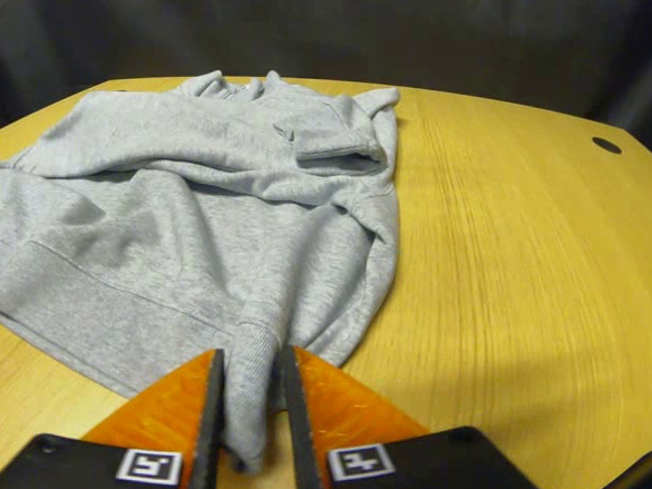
Along the viewing direction, how far away is the spot at column 184, row 466?

6.5cm

Tell which is farther away: the spot at column 225, row 372 or the spot at column 41, row 84.

the spot at column 41, row 84

What's the additional depth of the spot at column 105, row 61 compared with the spot at column 322, row 253?

42.2cm

Out of the spot at column 476, row 274 and the spot at column 295, row 378, which one is the farther away?

the spot at column 476, row 274

Kindly provide the distance between the spot at column 41, row 84 and the spot at column 322, row 253.

108.5cm

